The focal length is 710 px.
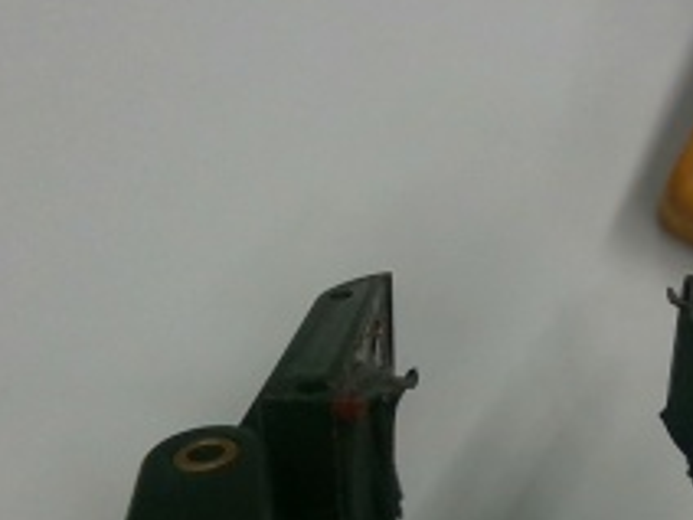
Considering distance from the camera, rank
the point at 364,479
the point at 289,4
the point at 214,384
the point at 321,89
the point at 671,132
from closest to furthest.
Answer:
1. the point at 364,479
2. the point at 214,384
3. the point at 671,132
4. the point at 321,89
5. the point at 289,4

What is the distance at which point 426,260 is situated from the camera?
7.08 inches

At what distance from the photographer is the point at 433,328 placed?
169 millimetres

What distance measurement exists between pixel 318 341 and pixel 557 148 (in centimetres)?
13.0

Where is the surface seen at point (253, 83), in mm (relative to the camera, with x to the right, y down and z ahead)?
(-26, -52, 221)

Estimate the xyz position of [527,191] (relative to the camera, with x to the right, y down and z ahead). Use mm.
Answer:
(49, -19, 188)

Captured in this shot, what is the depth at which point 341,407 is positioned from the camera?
75mm

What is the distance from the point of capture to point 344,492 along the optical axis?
0.076 meters

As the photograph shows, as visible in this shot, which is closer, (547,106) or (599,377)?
(599,377)

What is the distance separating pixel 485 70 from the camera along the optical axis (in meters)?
0.214

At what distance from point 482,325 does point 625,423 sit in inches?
1.60

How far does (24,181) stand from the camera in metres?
0.209

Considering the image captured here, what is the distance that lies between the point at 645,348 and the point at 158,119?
0.487ft

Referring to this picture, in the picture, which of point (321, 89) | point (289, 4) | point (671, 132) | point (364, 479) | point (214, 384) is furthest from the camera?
point (289, 4)

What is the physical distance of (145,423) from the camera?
165mm

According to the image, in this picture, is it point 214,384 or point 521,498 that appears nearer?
point 521,498

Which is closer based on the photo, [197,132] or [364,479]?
[364,479]

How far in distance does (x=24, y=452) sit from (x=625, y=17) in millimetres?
206

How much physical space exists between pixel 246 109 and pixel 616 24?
11.8 centimetres

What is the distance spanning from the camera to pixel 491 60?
0.216 m

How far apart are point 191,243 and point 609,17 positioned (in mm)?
146

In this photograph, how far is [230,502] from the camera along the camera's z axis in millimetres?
65

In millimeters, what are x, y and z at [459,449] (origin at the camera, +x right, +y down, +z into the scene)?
(25, 42, 152)
